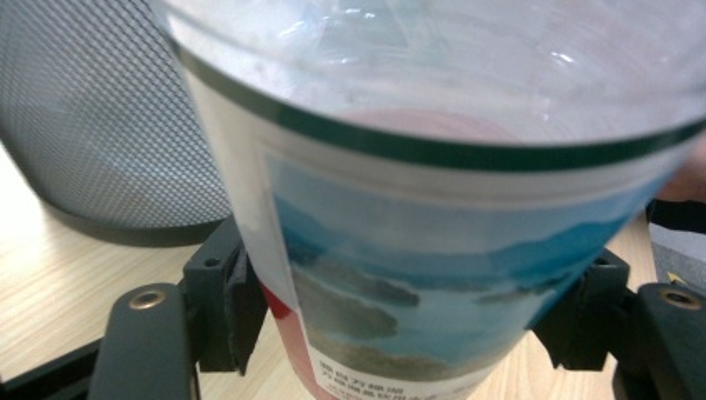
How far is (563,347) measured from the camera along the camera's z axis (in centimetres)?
7.6

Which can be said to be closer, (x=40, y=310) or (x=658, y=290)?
(x=658, y=290)

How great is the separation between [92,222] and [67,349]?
70 millimetres

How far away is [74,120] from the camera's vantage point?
165 mm

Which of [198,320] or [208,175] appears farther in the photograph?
[208,175]

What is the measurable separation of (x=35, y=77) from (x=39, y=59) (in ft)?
0.035

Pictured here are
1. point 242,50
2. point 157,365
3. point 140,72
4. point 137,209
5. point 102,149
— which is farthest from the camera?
point 137,209

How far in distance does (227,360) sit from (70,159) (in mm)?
165

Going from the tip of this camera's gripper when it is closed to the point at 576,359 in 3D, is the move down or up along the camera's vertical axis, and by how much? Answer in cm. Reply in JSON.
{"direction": "down", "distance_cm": 2.6}

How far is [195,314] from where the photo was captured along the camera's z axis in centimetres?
6.7

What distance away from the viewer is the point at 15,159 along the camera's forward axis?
0.654ft

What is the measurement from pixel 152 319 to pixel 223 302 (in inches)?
0.51

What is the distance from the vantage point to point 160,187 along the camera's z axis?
192 mm

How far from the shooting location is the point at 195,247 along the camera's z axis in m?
0.222

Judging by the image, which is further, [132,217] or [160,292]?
[132,217]

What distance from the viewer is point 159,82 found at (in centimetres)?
15.7

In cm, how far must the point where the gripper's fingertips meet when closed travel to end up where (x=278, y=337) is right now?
10.9

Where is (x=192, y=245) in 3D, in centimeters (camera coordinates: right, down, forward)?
(-10.0, 2.8, 22.3)

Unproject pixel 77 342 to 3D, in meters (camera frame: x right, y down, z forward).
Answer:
(-0.130, 0.067, 0.168)

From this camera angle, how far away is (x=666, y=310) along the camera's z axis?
62 mm

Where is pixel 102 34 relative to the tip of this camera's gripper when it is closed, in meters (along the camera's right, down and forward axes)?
(-0.107, -0.072, 0.026)

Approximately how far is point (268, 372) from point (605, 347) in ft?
0.480

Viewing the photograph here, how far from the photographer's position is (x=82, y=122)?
16.5 cm

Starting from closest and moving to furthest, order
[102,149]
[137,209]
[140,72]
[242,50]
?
[242,50], [140,72], [102,149], [137,209]

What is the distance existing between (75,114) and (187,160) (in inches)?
1.98

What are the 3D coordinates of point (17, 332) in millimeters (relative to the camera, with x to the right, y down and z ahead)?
(-157, 62, 168)

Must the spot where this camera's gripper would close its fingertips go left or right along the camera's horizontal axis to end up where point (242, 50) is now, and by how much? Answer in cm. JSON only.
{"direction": "left", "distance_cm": 4.7}
